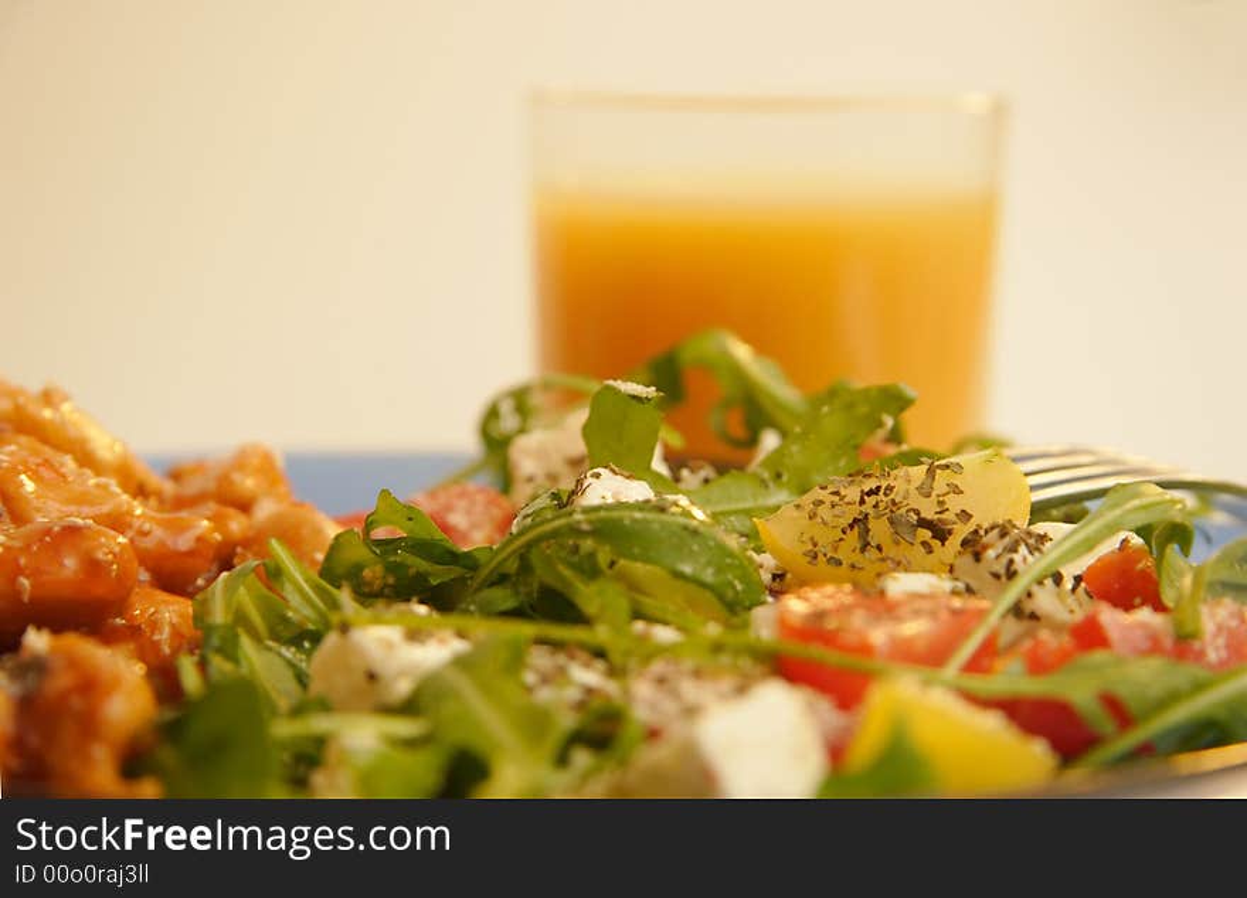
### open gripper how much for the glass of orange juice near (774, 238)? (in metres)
0.08

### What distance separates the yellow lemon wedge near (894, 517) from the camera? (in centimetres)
29

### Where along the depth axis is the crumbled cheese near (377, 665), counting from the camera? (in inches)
10

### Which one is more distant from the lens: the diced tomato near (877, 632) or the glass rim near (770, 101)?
glass rim

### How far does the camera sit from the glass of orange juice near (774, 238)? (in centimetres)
44

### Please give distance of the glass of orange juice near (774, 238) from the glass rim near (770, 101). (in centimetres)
2

